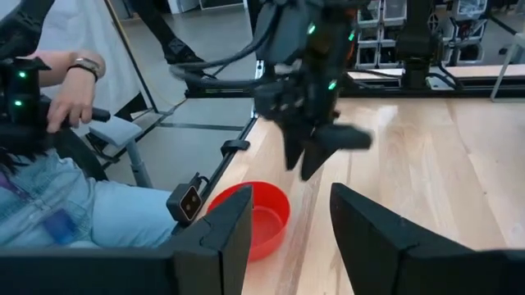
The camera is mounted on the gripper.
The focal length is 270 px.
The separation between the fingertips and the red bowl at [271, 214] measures 30.8 centimeters.
